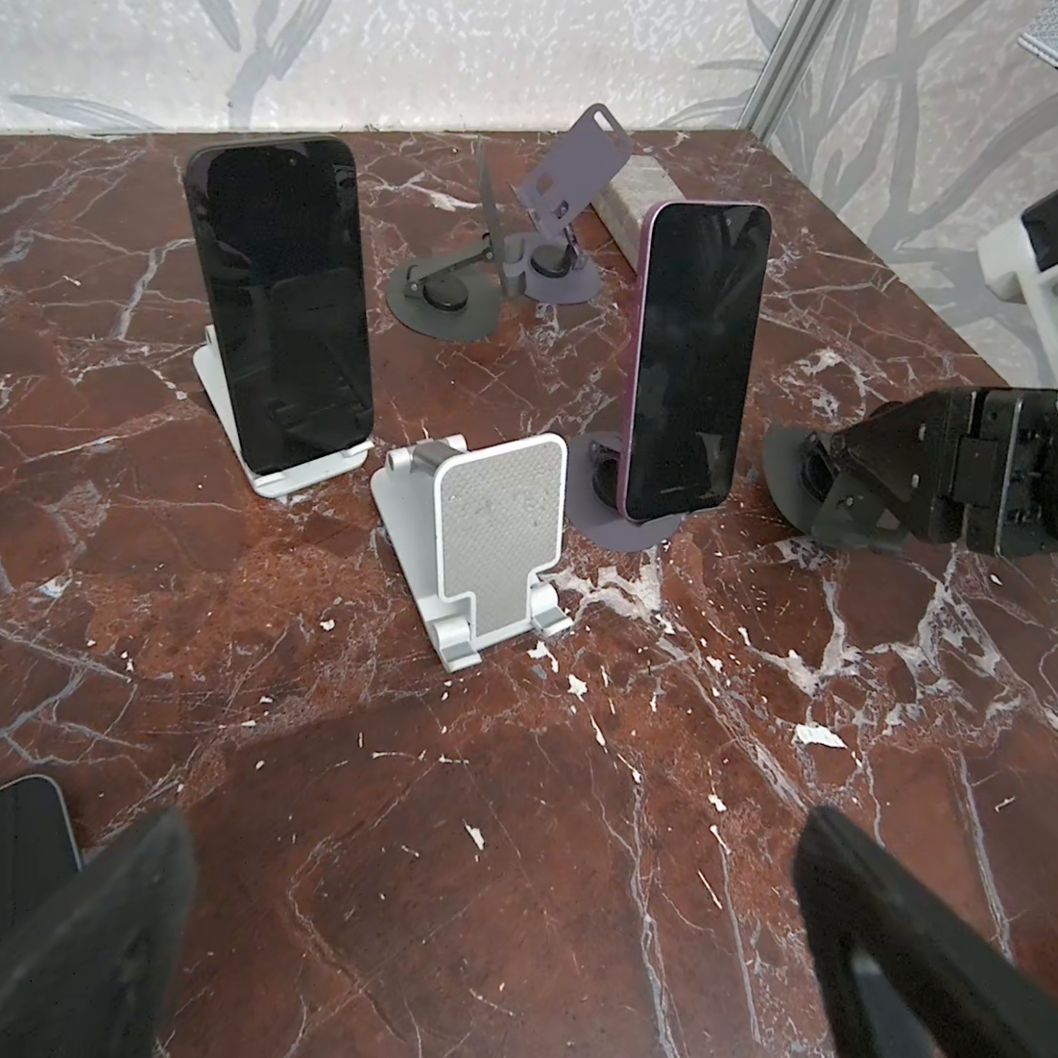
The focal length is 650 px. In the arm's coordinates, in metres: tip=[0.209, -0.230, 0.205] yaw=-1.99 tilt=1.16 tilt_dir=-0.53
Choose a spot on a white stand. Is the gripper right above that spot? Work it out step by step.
White stand: pixel (468, 508)
Where the gripper would land: (365, 959)
Gap right in the image ≈ 0.019 m
Gap up in the image ≈ 0.143 m
Image right, in the arm's axes = (cos(yaw), sin(yaw)) = (cos(-1.99), sin(-1.99)) = (-0.407, -0.913)
Image up, in the arm's axes = (-sin(yaw), cos(yaw)) = (0.913, -0.407)
Move = gap right × image right + gap up × image up = 0.019 × (-0.407, -0.913) + 0.143 × (0.913, -0.407) = (0.123, -0.076) m
New position = tip + move = (0.209, -0.230) + (0.123, -0.076) = (0.332, -0.306) m
Distance to move = √(0.123² + (-0.076)²) = 0.145 m
Lined up (within 0.02 m)? 0.145 ≥ 0.02, so no
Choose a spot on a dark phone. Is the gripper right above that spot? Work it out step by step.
Dark phone: pixel (705, 239)
Where the gripper would land: (365, 959)
Gap right in the image ≈ 0.111 m
Gap up in the image ≈ 0.248 m
Image right, in the arm's axes = (cos(yaw), sin(yaw)) = (cos(-1.99), sin(-1.99)) = (-0.407, -0.913)
Image up, in the arm's axes = (-sin(yaw), cos(yaw)) = (0.913, -0.407)
Move = gap right × image right + gap up × image up = 0.111 × (-0.407, -0.913) + 0.248 × (0.913, -0.407) = (0.181, -0.202) m
New position = tip + move = (0.209, -0.230) + (0.181, -0.202) = (0.390, -0.432) m
Distance to move = √(0.181² + (-0.202)²) = 0.271 m
Lined up (within 0.02 m)? 0.271 ≥ 0.02, so no
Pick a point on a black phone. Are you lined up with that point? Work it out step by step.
Black phone: pixel (270, 196)
Where the gripper would land: (365, 959)
Gap right in the image ≈ -0.081 m
Gap up in the image ≈ 0.232 m
Image right, in the arm's axes = (cos(yaw), sin(yaw)) = (cos(-1.99), sin(-1.99)) = (-0.407, -0.913)
Image up, in the arm's axes = (-sin(yaw), cos(yaw)) = (0.913, -0.407)
Move = gap right × image right + gap up × image up = -0.081 × (-0.407, -0.913) + 0.232 × (0.913, -0.407) = (0.245, -0.020) m
New position = tip + move = (0.209, -0.230) + (0.245, -0.020) = (0.454, -0.250) m
Distance to move = √(0.245² + (-0.020)²) = 0.246 m
Lined up (within 0.02 m)? 0.246 ≥ 0.02, so no
